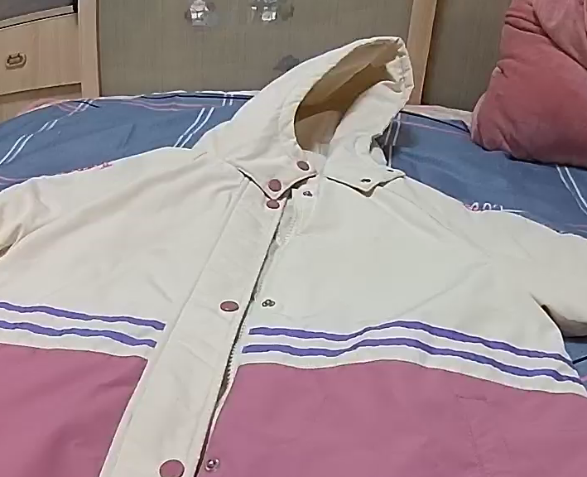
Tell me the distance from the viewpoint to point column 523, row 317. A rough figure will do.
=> 38 cm
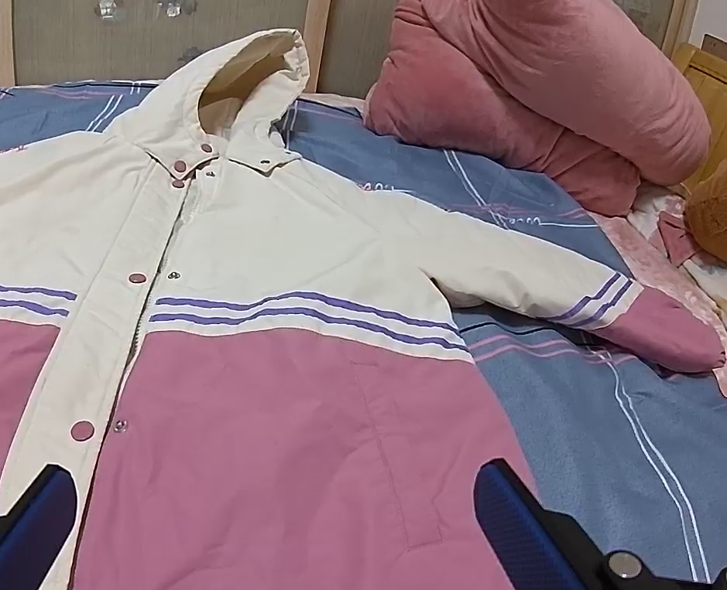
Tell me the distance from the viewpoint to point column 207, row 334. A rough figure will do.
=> 33 cm
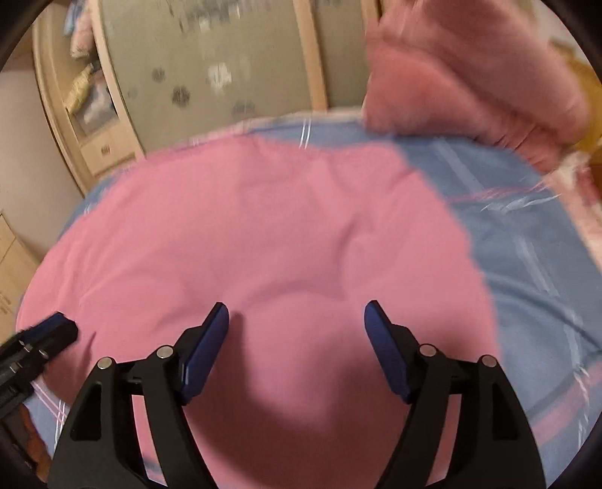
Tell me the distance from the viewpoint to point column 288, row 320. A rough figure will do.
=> 12 cm
